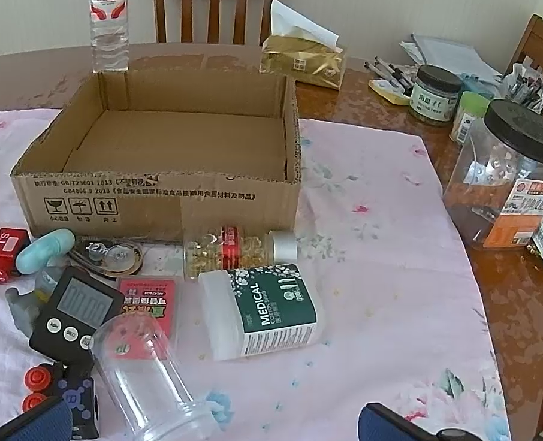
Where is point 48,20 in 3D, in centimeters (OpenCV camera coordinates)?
(-72.9, -72.9, 129.2)

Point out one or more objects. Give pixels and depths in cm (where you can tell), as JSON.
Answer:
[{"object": "pink floral cloth", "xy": [352, 279], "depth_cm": 39.0}, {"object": "water bottle", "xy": [110, 12]}, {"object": "clear plastic jar", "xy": [151, 387]}, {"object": "black timer", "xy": [76, 316], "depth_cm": 29.6}, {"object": "capsule bottle", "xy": [238, 247], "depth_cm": 34.7}, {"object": "white MEDICAL bottle", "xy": [262, 312], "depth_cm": 30.2}]

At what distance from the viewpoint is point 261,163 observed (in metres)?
0.482

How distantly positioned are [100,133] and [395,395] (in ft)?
1.428

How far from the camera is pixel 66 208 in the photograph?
14.33 inches

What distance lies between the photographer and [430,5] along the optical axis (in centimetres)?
134.0

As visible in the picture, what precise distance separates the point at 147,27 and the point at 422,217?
1.237m

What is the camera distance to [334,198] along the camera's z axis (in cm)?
47.5

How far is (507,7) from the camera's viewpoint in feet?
4.299

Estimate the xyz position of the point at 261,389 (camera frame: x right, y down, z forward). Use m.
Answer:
(-0.006, 0.119, 0.300)

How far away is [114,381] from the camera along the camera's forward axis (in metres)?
0.282

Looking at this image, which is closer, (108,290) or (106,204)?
(108,290)

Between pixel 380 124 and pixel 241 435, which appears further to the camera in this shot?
pixel 380 124

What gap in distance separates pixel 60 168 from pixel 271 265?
0.257 metres

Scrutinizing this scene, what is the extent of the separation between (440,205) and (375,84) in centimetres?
30.6

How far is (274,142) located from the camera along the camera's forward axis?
52.5 centimetres

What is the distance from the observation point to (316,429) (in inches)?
11.02

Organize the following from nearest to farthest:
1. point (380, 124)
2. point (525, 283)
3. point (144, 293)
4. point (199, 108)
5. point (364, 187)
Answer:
point (144, 293) → point (525, 283) → point (364, 187) → point (199, 108) → point (380, 124)
